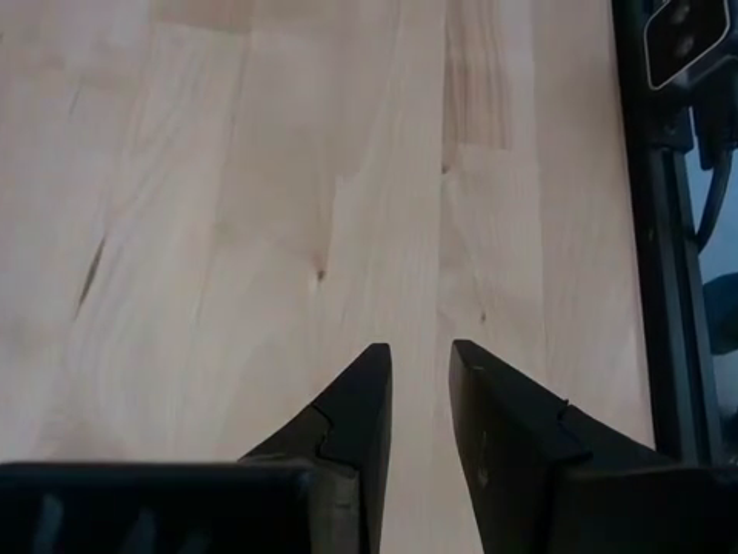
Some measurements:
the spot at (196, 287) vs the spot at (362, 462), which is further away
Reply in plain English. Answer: I'd go with the spot at (196, 287).
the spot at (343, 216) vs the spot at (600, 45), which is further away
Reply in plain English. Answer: I'd go with the spot at (600, 45).
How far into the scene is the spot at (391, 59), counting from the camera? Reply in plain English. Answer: I'd estimate 24.5 cm.
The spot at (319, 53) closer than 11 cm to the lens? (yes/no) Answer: No
